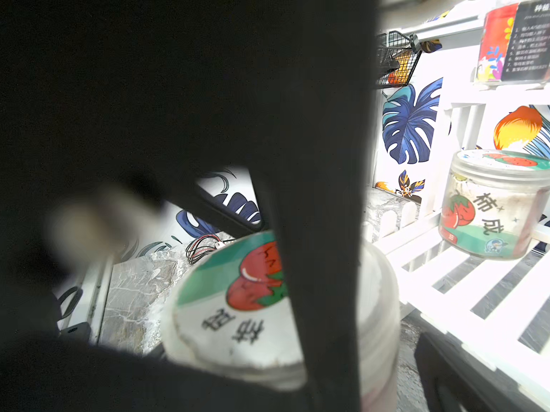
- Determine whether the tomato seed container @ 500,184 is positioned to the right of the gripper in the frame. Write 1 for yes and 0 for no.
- 1
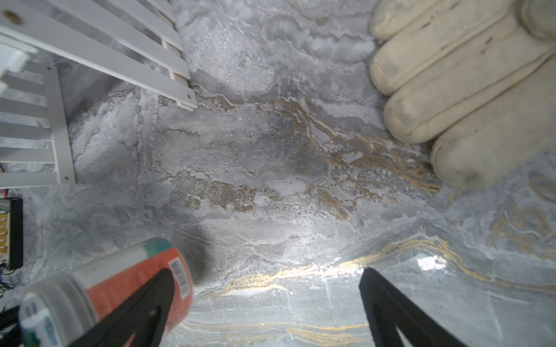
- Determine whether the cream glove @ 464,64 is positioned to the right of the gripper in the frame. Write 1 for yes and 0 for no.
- 1
